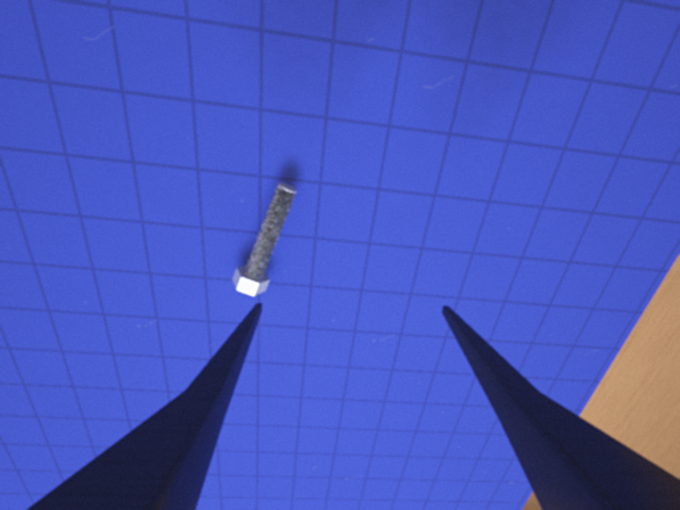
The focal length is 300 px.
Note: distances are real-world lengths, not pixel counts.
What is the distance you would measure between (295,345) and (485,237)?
0.504 ft

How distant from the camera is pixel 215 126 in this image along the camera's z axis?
0.160 meters

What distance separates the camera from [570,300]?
0.710ft

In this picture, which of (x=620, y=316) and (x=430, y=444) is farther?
(x=430, y=444)

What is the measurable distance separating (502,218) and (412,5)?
127 millimetres

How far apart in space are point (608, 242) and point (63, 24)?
333 mm

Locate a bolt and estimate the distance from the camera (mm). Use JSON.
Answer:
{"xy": [264, 243], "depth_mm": 174}

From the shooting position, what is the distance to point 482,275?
0.205 meters

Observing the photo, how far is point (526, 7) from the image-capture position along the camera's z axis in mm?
145

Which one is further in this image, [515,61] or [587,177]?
[587,177]

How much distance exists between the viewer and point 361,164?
6.75 inches

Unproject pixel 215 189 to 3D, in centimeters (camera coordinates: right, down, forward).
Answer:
(-7.3, -3.9, 17.3)

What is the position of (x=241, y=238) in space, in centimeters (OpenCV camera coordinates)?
(-6.2, -1.0, 18.6)

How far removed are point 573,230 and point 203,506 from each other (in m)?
0.408

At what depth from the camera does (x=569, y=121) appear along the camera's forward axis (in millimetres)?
167

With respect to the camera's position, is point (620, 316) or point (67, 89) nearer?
point (67, 89)

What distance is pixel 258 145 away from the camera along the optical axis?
6.49 inches

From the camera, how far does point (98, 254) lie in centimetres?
18.6
